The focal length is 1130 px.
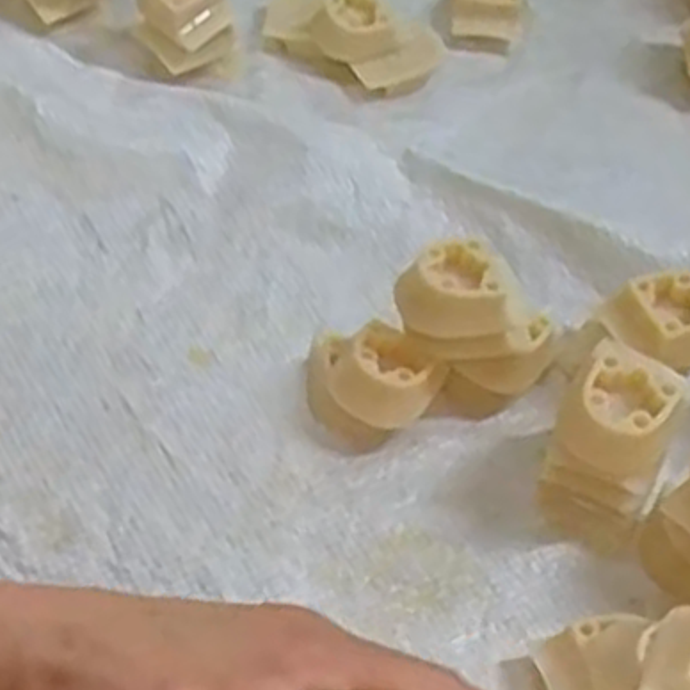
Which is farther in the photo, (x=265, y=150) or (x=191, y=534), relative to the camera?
(x=265, y=150)

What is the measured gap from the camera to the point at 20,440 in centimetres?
41.8

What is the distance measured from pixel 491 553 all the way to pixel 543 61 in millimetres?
298

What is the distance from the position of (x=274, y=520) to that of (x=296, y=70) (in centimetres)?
26.6

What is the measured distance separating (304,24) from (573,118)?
0.464 feet

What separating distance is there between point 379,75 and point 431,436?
214 millimetres

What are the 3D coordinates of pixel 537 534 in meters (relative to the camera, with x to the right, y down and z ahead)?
(0.072, 0.072, 0.422)

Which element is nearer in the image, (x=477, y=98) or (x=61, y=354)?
(x=61, y=354)

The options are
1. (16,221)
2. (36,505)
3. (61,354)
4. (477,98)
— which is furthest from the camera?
(477,98)

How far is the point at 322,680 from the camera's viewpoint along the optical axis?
0.899 feet

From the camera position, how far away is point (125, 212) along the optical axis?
501mm

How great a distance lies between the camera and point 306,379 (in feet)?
1.490

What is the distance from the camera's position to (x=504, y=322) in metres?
0.421

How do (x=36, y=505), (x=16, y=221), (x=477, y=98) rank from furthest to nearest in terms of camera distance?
(x=477, y=98) → (x=16, y=221) → (x=36, y=505)

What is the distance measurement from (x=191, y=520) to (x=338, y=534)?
54 millimetres

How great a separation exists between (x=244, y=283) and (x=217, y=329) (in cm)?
2.6

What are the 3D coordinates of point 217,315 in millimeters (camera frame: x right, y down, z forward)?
(-53, -11, 472)

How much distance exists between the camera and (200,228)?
0.500m

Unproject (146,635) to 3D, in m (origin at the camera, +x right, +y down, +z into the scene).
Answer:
(-0.047, 0.068, 0.258)

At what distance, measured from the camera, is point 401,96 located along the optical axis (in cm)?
57.6

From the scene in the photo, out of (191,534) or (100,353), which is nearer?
(191,534)

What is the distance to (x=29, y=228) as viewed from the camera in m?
0.494

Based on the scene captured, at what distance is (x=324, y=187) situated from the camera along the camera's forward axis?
50.8cm
